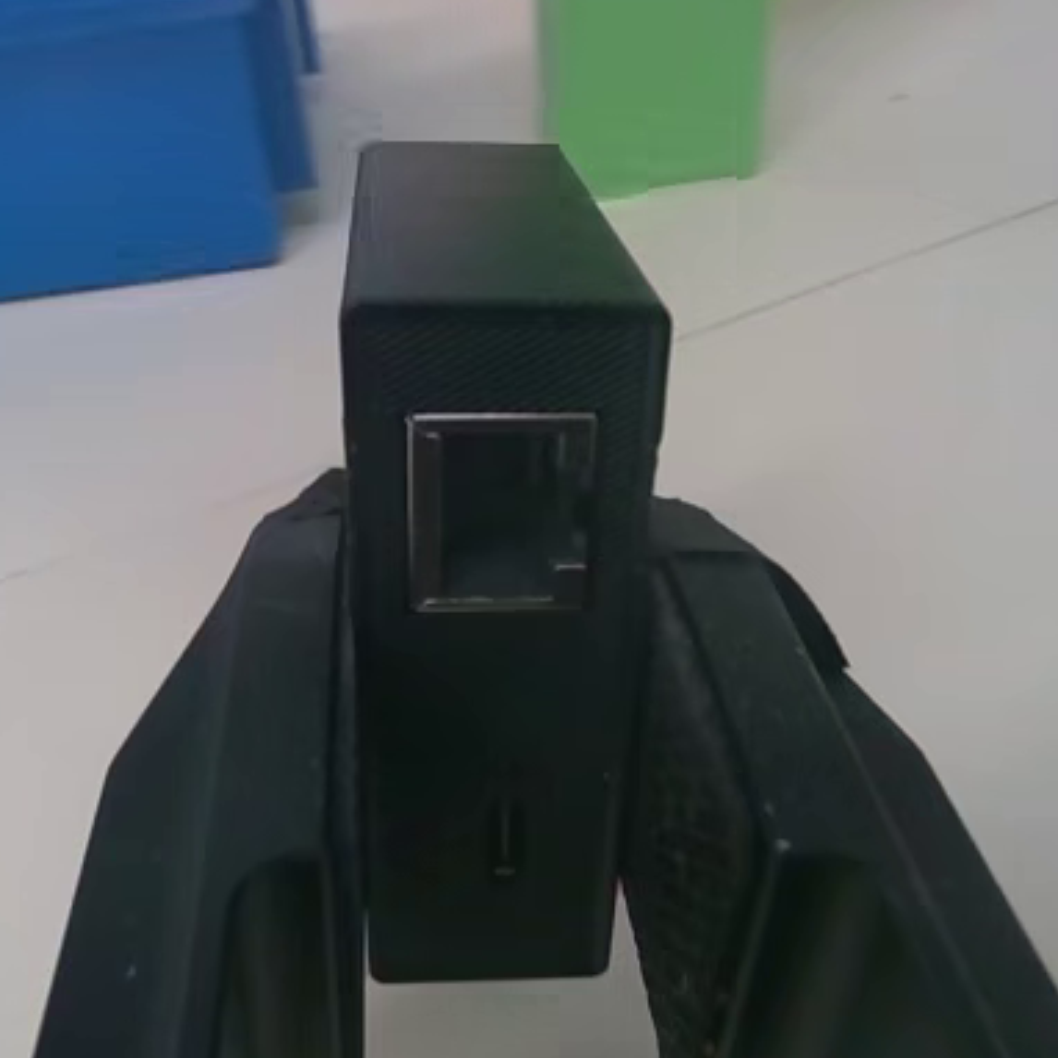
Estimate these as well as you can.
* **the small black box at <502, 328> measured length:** 7 cm
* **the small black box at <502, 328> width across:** 2 cm
